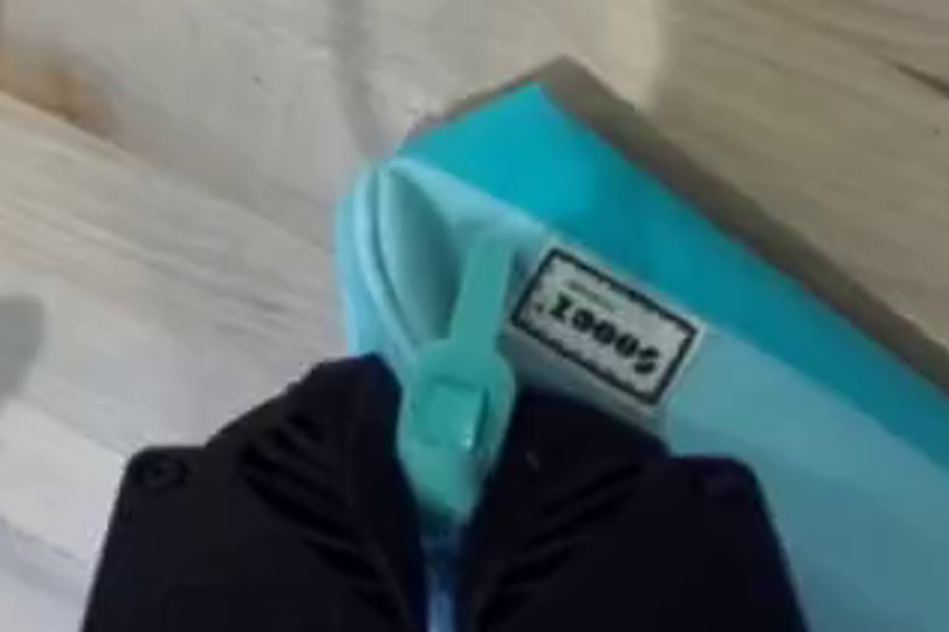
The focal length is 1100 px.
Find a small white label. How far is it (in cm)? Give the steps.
Location: (588, 316)
Edge pixels: (530, 284), (679, 369)
Size in the image = sqrt((679 - 530)^2 + (369 - 284)^2) = 172 px
True size ≈ 3.1 cm
Distance from the camera = focal length * true size / size in the image = 1100 * 3.1 / 172 = 19.8 cm
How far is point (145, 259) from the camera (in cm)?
28.5
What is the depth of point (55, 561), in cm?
34.2
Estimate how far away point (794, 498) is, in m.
0.205
